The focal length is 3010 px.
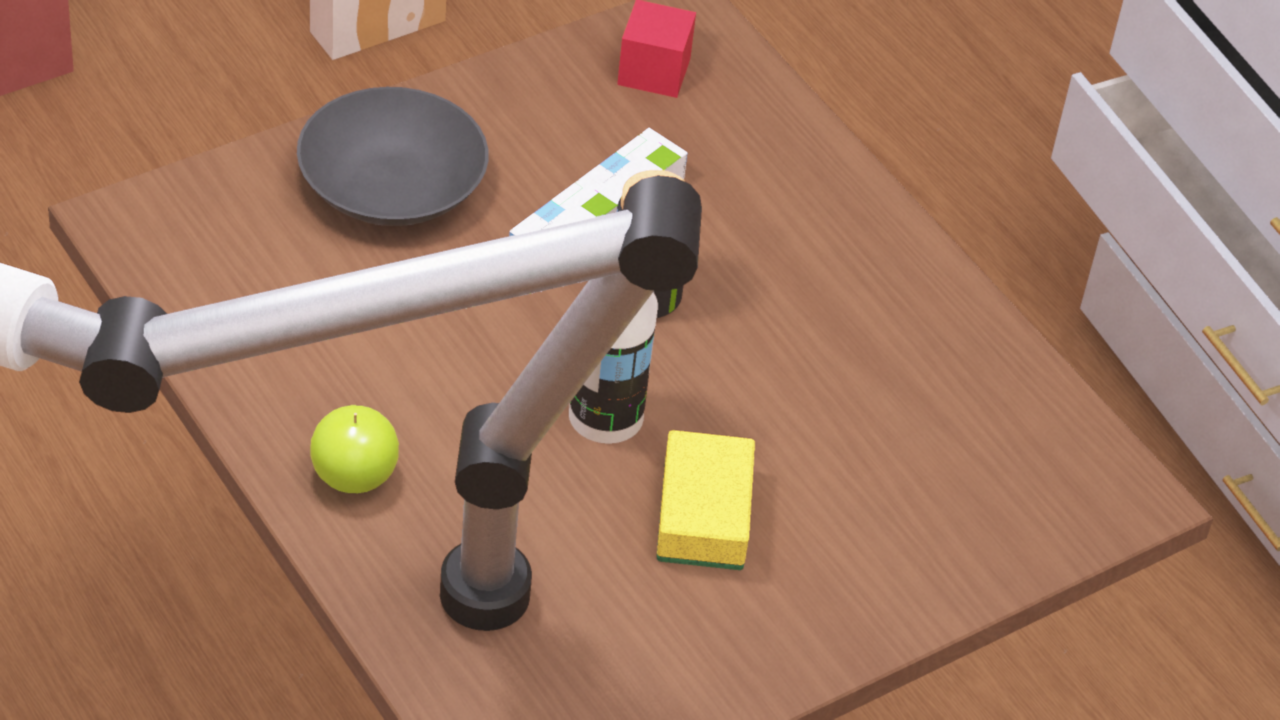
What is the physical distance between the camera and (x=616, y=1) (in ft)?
13.766

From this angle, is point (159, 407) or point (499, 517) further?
point (159, 407)

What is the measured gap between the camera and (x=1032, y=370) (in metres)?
2.565

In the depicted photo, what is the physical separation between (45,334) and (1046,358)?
0.928 metres

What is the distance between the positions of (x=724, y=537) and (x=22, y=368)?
1.945ft

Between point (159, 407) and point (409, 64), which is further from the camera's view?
point (409, 64)

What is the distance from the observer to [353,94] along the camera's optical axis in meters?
2.663

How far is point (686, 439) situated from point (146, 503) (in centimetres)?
125.9

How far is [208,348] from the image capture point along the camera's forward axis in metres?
2.019

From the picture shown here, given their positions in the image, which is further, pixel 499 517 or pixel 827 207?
pixel 827 207

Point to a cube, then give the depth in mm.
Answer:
[656,48], 2723 mm

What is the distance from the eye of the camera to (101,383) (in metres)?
2.016

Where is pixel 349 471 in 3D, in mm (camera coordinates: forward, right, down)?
(2369, -229, 88)

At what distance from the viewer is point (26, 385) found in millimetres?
3628

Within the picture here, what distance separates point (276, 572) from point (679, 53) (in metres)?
1.018

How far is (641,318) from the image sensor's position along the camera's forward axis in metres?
2.374

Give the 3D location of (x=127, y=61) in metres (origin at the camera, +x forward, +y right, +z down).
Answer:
(4.031, -0.687, -0.400)

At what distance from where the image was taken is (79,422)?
359.6 cm
